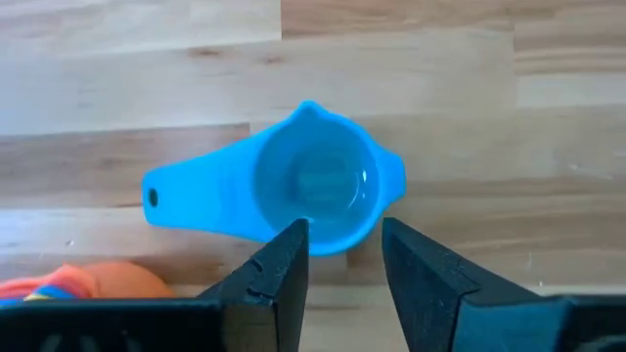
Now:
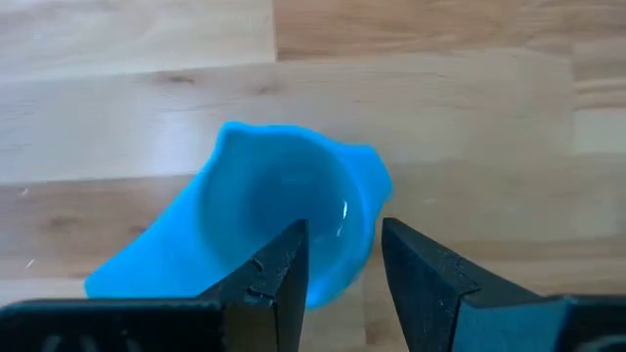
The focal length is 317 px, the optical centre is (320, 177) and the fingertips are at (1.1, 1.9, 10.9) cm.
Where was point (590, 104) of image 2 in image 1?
[529, 70]
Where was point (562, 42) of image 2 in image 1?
[505, 22]
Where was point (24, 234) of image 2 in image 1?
[83, 170]
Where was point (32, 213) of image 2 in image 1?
[90, 155]
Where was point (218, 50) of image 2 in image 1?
[238, 31]
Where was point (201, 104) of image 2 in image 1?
[224, 72]
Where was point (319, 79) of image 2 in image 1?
[315, 52]
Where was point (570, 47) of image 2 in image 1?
[511, 26]
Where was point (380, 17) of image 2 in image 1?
[363, 5]
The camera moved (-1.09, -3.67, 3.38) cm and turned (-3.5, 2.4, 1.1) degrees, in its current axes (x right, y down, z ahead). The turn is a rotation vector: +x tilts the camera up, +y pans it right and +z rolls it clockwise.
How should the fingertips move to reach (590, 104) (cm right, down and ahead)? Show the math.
In image 1: (529, 70)
Lens distortion: small
With the camera's turn undone = (529, 70) rotated by (3.5, -2.4, -1.1) degrees = (513, 47)
Shift in x = 513 - 590 = -77 px
Pixels from centre = 513 - 320 = 193 px
Depth = (focal length · move right - pixels from centre · move ahead) / shift = (317 · (-1.09) - 193 · 3.38) / (-77) = (-345.53 - 652.34) / (-77) = -997.87 / (-77) = 13.0 cm
Right of the camera = (x - centre x) · depth / focal length = (590 - 320) · 13.0 / 317 = 11.1 cm
Down from the camera = (y - centre y) · depth / focal length = (104 - 177) · 13.0 / 317 = -3.0 cm
Offset = (right, down, depth) - fingertips = (11.1, -3.0, 13.0) - (1.1, 1.9, 10.9) = (10.0, -4.9, 2.1) cm
If I closed now, would that point be between the fingertips? no
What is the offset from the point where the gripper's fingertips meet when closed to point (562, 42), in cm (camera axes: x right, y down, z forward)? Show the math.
In image 1: (505, 22)
Lens distortion: small
With the camera's turn undone = (505, 22) rotated by (3.5, -2.4, -1.1) degrees = (490, -2)
Shift in x = 490 - 562 = -72 px
Pixels from centre = 490 - 320 = 170 px
Depth = (focal length · move right - pixels from centre · move ahead) / shift = (317 · (-1.09) - 170 · 3.38) / (-72) = (-345.53 - 574.6) / (-72) = -920.13 / (-72) = 12.8 cm
Right of the camera = (x - centre x) · depth / focal length = (562 - 320) · 12.8 / 317 = 9.8 cm
Down from the camera = (y - centre y) · depth / focal length = (42 - 177) · 12.8 / 317 = -5.5 cm
Offset = (right, down, depth) - fingertips = (9.8, -5.5, 12.8) - (1.1, 1.9, 10.9) = (8.7, -7.4, 1.9) cm
If I closed now, would that point be between the fingertips? no
